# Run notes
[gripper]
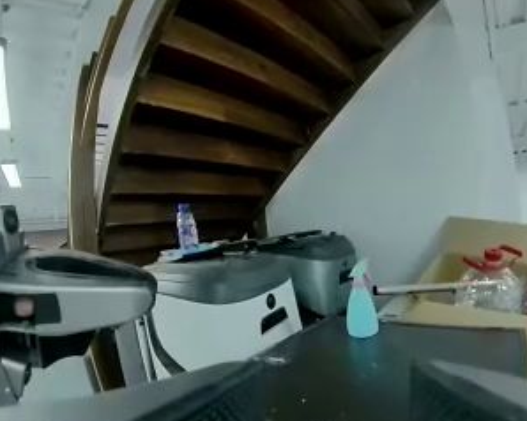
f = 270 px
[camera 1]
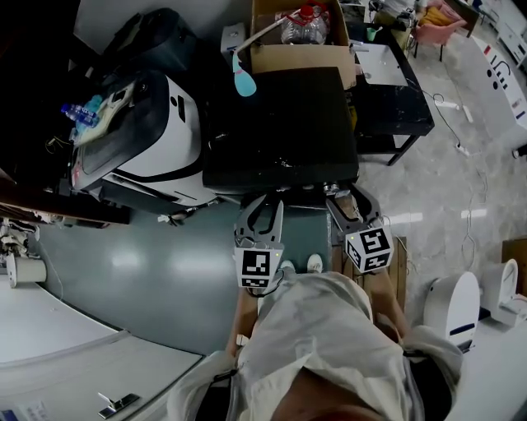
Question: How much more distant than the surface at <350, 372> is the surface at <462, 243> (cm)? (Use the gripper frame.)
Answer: My estimate is 67.9 centimetres.

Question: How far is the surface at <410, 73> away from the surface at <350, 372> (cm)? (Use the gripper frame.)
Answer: I get 168.7 centimetres.

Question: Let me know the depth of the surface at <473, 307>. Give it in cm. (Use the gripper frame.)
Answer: Roughly 69.1 centimetres from the viewpoint.

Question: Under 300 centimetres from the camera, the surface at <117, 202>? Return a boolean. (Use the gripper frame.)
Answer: True

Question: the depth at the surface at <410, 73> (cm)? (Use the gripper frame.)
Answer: Around 139.5 centimetres.

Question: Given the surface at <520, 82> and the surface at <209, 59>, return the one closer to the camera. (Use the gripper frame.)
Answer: The surface at <209, 59> is in front.

